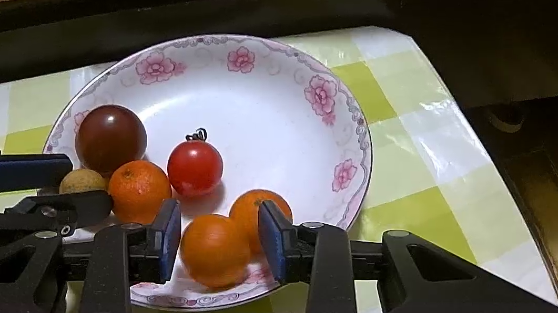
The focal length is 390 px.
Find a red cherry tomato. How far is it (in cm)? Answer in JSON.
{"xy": [196, 167], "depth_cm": 20.0}
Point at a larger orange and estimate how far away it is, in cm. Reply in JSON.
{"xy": [213, 245], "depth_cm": 15.6}
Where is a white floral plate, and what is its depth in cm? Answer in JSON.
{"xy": [286, 129], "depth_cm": 23.8}
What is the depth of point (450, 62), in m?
0.34
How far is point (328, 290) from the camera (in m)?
0.07
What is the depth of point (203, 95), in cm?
26.5
